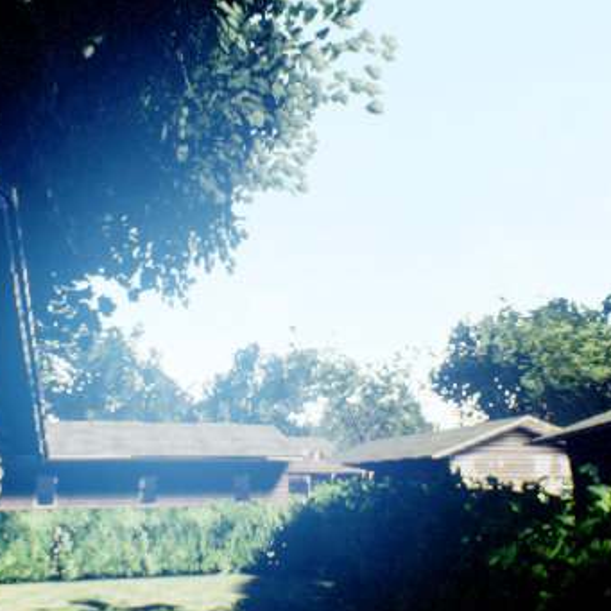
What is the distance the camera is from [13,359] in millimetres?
7698

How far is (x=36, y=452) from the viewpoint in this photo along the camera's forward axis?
9.93 m

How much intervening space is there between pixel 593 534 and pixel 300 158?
14.9 metres

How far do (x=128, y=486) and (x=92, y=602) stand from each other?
14.5 meters

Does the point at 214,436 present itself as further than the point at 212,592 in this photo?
Yes

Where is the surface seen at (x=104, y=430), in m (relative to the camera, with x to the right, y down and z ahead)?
(-11.66, 7.25, 32.08)

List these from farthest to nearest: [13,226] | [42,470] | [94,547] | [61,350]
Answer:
[42,470] → [61,350] → [94,547] → [13,226]

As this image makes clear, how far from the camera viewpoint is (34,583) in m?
17.9

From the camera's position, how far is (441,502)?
6512 mm

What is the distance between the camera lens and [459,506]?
5.70 meters

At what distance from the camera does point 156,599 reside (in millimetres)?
15515

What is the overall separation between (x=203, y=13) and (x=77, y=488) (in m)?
25.6

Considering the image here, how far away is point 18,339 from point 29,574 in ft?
47.7

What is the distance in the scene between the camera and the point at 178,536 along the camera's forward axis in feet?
63.9

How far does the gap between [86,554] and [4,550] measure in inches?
102

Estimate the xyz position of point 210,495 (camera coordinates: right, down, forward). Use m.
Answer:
(-5.18, 10.17, 30.18)

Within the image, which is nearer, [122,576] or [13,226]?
[13,226]

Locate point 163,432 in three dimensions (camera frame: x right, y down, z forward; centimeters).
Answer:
(-842, 750, 3298)

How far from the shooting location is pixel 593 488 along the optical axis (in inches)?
148

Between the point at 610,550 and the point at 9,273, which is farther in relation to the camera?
the point at 9,273

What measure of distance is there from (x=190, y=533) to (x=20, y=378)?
13.5m

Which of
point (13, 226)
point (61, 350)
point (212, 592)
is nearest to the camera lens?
point (13, 226)

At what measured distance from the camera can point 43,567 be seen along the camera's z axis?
18.0 meters
